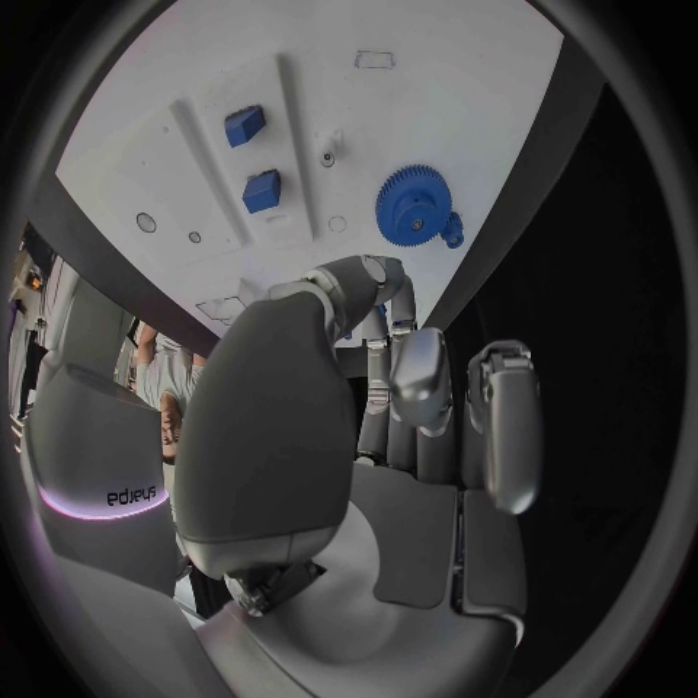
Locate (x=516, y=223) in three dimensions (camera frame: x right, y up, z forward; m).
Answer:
(0.173, 0.108, 0.147)

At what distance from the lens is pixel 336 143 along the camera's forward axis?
0.100 m

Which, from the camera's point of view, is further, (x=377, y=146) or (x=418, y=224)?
(x=418, y=224)

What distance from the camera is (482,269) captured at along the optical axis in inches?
8.52

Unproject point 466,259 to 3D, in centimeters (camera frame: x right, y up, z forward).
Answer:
(13.6, 8.8, 20.4)

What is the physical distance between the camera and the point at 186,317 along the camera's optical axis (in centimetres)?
25.7

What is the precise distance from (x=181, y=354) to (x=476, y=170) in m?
1.212

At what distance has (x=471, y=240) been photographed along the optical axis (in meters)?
0.168

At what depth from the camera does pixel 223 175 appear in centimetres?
10.2

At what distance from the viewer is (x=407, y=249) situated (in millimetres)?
188

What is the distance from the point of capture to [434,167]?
0.113 metres

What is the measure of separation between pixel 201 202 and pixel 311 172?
0.088 m

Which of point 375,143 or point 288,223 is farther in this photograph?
point 288,223

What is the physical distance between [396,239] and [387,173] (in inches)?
1.84

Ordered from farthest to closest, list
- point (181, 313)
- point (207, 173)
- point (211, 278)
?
point (181, 313)
point (211, 278)
point (207, 173)

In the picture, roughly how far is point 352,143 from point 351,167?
0.016 meters

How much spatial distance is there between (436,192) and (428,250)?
7.3 cm

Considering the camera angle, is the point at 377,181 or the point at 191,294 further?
the point at 191,294

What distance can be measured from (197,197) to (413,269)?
217mm

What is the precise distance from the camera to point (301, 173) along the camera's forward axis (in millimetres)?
112

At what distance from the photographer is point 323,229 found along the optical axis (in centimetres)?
16.0

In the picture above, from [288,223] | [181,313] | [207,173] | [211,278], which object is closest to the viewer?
[207,173]

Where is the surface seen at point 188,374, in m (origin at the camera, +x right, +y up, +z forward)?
(-0.861, -0.098, 0.829)
